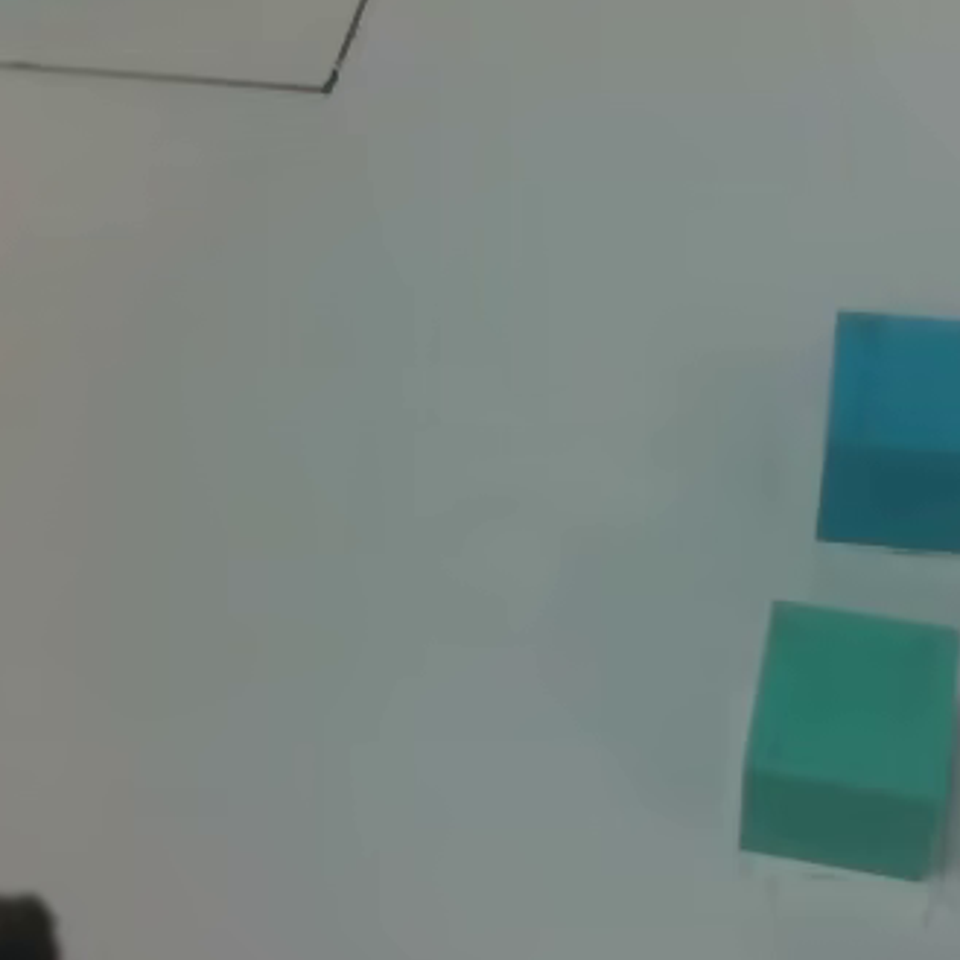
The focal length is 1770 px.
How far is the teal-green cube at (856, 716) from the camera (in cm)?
37.4
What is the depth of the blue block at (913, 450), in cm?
42.1
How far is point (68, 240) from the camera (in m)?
0.504
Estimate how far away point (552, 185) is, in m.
0.515
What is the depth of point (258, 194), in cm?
51.6
